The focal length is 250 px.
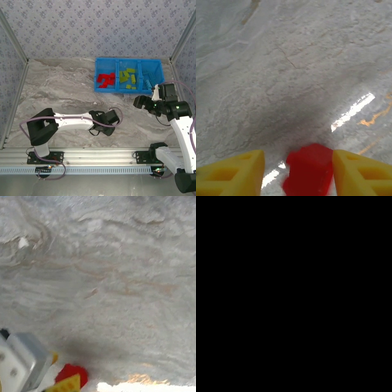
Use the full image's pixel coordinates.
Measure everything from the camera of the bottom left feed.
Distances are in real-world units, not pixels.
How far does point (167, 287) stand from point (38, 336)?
213mm

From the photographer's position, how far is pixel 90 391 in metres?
0.35

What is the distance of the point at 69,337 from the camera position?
36.4 centimetres

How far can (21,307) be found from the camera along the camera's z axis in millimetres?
410

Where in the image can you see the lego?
[72, 374]

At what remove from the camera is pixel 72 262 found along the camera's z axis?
354 mm

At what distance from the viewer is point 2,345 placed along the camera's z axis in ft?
0.72

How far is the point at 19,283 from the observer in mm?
409

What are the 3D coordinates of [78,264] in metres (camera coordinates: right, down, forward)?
(-0.026, -0.041, 0.349)

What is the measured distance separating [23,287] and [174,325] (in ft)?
0.80

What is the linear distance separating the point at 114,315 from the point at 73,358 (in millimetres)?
93

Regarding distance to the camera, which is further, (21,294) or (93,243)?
(21,294)

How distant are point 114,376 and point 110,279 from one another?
126 millimetres

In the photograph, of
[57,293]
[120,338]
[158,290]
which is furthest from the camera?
[57,293]

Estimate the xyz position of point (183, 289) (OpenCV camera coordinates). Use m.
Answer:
(0.096, -0.005, 0.279)

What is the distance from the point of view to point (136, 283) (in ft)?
1.01

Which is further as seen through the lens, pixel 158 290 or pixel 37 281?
pixel 37 281

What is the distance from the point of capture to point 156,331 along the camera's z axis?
0.30m
